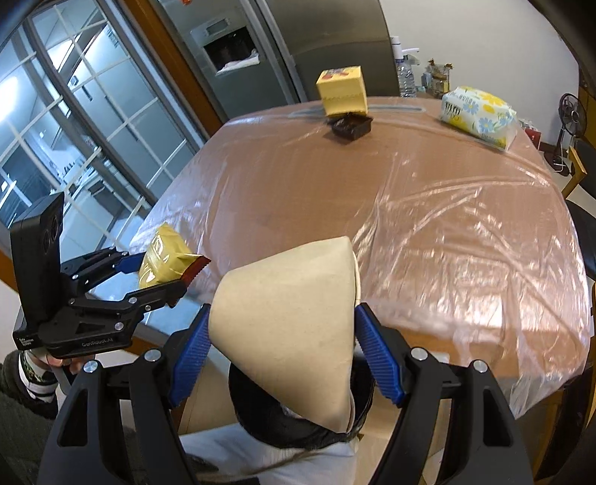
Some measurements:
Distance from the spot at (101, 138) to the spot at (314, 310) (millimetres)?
970

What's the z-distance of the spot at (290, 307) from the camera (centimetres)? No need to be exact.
10

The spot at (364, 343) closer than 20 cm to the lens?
Yep

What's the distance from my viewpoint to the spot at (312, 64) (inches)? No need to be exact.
30

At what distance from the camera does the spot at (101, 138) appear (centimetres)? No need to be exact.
57

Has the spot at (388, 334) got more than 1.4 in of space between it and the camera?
Yep

